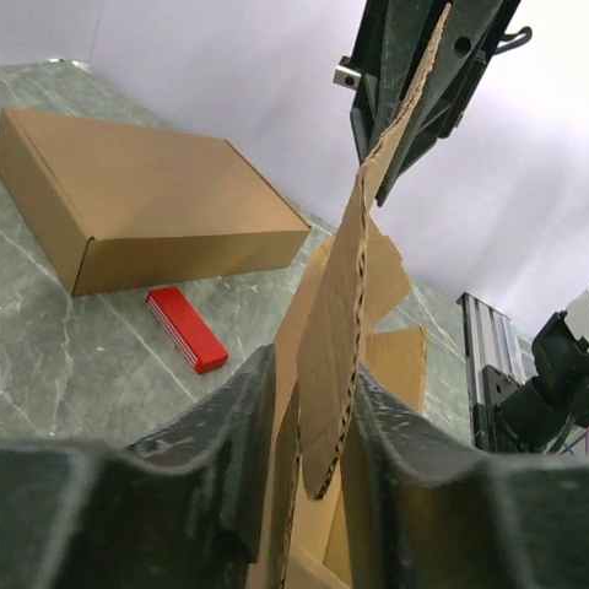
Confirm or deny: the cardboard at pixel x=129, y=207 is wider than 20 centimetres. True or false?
true
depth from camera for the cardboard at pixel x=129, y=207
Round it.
Estimated at 40 centimetres.
